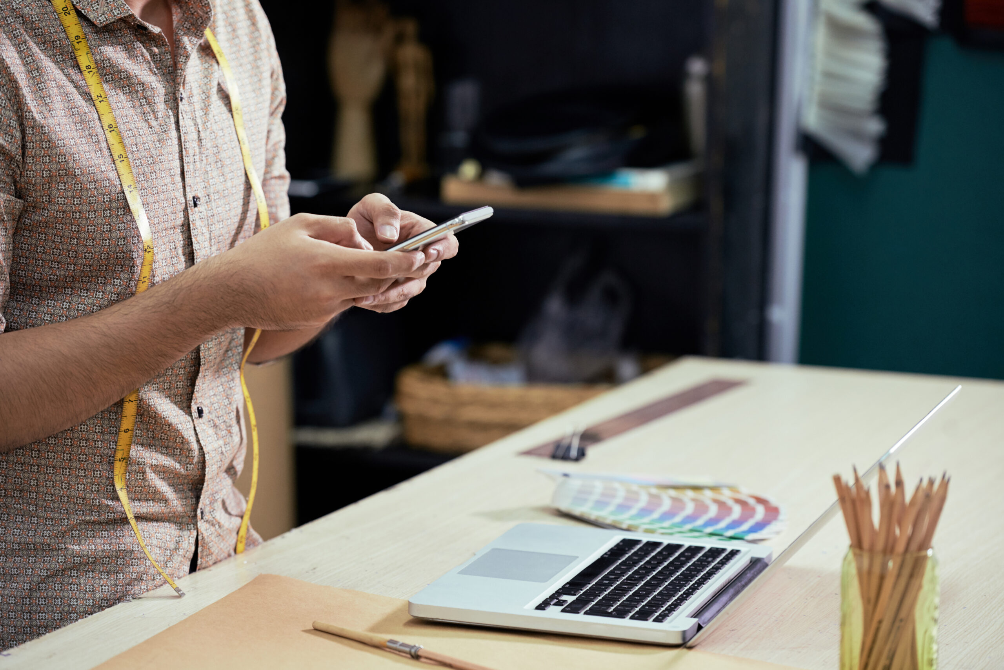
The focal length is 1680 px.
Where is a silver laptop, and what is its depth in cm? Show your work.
Position in the image: (608, 580)
Edge pixels: (408, 608), (958, 387)
Span in pixels = √((958 - 408)² + (608 - 387)²) = 593 px
True span ≈ 46.0 cm
Depth = focal length · true span / span in pixels = 1680 · 46.0 / 593 = 130.3 cm
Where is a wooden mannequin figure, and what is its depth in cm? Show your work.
Position in the image: (411, 96)
Edge pixels: (411, 18), (414, 178)
Span in pixels = √((414 - 411)² + (178 - 18)²) = 160 px
True span ≈ 25.5 cm
Depth = focal length · true span / span in pixels = 1680 · 25.5 / 160 = 267.8 cm
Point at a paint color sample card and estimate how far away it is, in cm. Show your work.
Position in the image: (670, 509)
Edge pixels: (553, 498), (784, 520)
Span in pixels = √((784 - 553)² + (520 - 498)²) = 232 px
True span ≈ 20.7 cm
Depth = focal length · true span / span in pixels = 1680 · 20.7 / 232 = 149.9 cm
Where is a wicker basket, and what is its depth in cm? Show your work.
Position in the image: (476, 408)
Edge pixels: (402, 412), (610, 386)
Span in pixels = √((610 - 402)² + (412 - 386)²) = 210 px
True span ≈ 31.5 cm
Depth = focal length · true span / span in pixels = 1680 · 31.5 / 210 = 252.0 cm
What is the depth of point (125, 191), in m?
1.359
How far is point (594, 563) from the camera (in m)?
1.341
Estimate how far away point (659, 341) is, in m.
2.632
